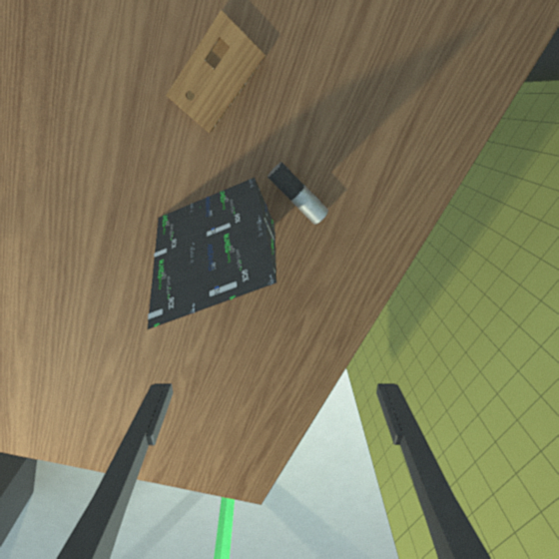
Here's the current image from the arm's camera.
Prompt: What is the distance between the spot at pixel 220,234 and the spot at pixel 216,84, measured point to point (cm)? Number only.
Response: 13.3

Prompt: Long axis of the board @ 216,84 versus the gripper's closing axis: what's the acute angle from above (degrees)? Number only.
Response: 49

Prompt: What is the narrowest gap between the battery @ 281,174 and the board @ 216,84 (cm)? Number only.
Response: 6.8

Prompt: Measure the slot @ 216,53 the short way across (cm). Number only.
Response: 1.1

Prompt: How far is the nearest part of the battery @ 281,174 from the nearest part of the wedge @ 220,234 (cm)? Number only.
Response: 1.3

